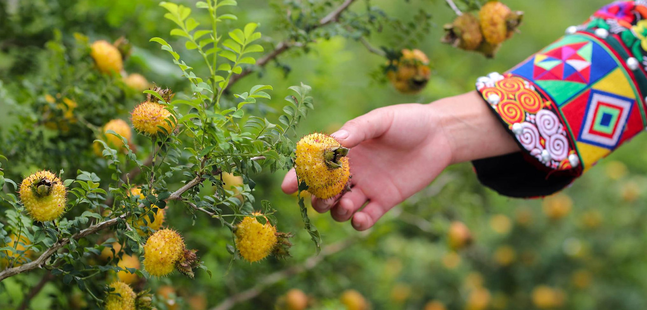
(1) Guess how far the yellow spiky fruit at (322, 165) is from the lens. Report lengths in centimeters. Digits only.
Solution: 51.3
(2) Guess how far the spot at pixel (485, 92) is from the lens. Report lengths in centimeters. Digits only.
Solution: 66.4
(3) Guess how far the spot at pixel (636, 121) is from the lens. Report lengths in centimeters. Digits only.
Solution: 69.8
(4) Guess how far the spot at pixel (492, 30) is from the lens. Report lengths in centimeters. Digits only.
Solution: 68.5
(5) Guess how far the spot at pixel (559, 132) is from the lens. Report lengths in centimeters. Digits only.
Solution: 66.8
